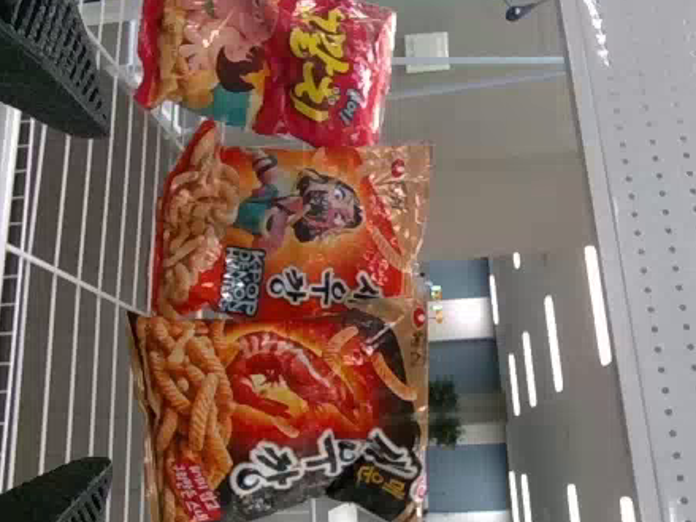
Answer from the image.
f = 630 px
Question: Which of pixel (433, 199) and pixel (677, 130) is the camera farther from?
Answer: Pixel (433, 199)

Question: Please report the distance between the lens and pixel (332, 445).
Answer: 0.423m

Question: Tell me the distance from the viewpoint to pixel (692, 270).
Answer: 0.492m

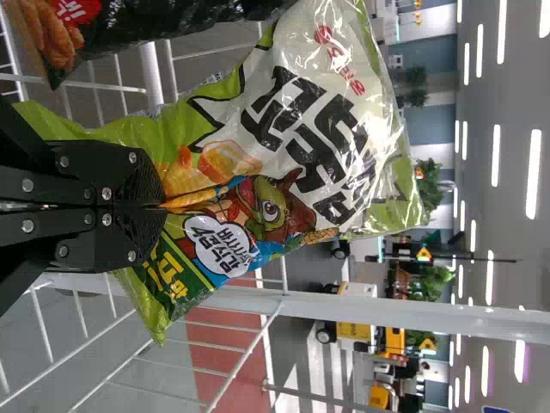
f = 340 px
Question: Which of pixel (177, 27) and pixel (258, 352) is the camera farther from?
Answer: Pixel (258, 352)

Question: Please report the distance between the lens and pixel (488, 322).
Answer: 0.221m

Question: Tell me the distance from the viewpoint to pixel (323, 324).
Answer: 4.078m

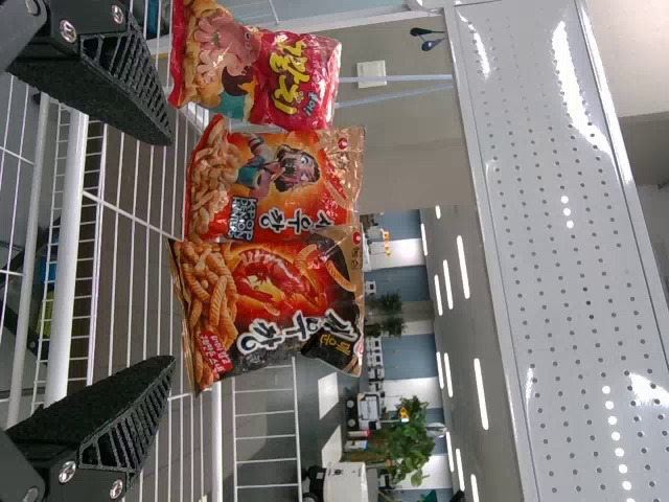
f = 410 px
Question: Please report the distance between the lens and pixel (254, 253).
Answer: 0.434m

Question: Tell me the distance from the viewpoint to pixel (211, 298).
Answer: 0.423m

